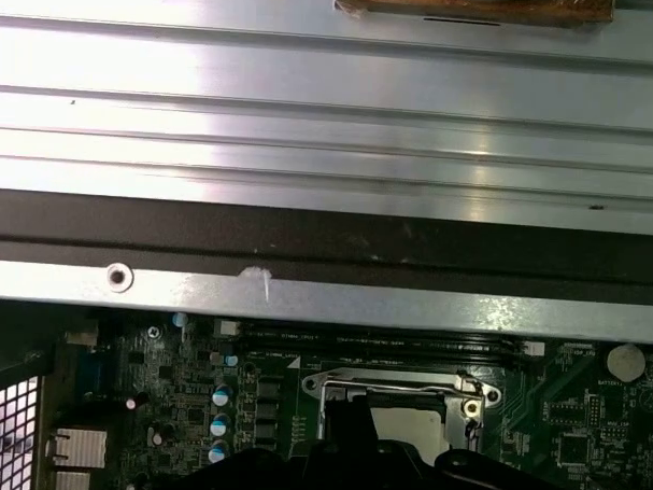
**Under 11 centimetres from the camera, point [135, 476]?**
no

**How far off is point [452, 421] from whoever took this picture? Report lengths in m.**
0.212 metres

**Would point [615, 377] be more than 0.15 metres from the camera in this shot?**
yes

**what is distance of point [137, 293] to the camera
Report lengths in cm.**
7.0 centimetres

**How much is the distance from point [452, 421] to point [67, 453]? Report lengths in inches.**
7.1 inches

